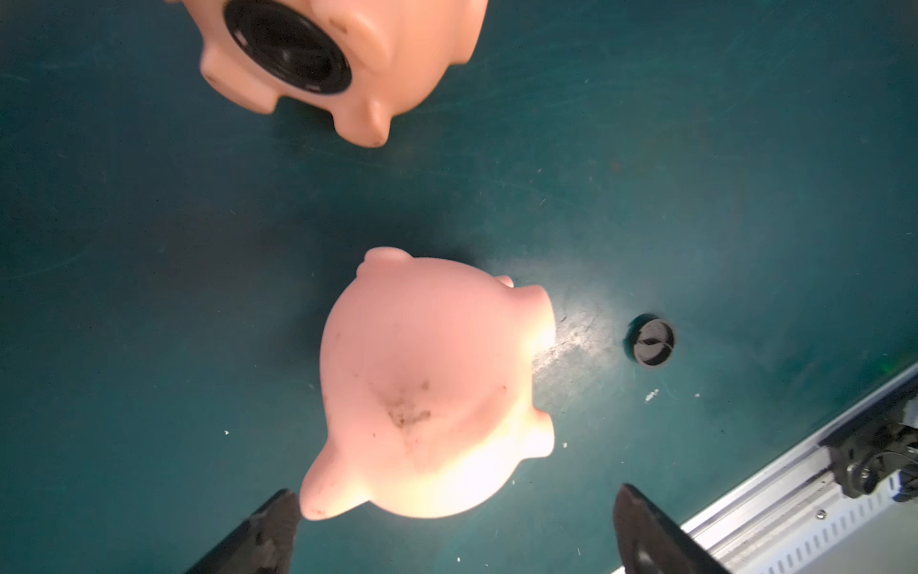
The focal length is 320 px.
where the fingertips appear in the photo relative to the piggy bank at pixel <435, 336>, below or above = below
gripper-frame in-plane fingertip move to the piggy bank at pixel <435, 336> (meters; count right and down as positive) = (-0.007, -0.023)
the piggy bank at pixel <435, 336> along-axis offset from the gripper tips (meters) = 0.038
